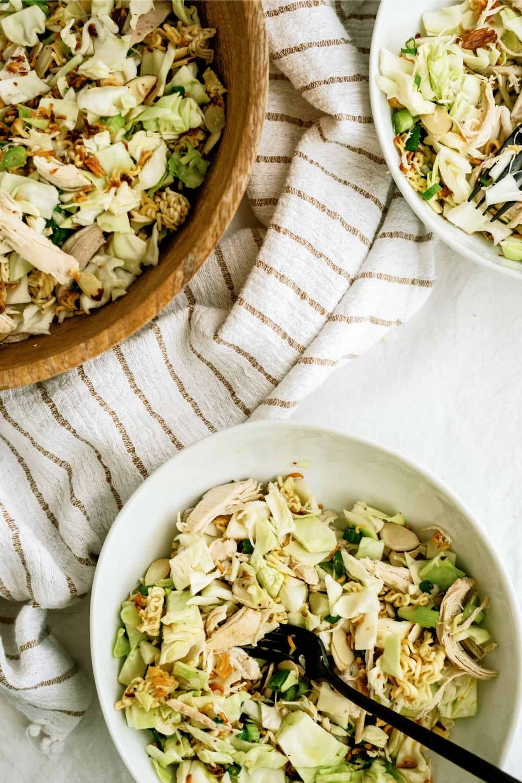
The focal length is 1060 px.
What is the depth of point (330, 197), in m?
0.525
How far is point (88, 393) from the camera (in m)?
0.534
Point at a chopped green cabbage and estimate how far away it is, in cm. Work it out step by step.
Position in the image: (307, 742)
Edges: (281, 727), (341, 760)
Size in pixels = sqrt((341 - 281)^2 + (760 - 727)^2) = 68 px
Physical size ≈ 3.2 cm
Depth = focal length * physical size / size in pixels = 1060 * 3.2 / 68 = 49.9 cm
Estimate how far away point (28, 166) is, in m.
0.494
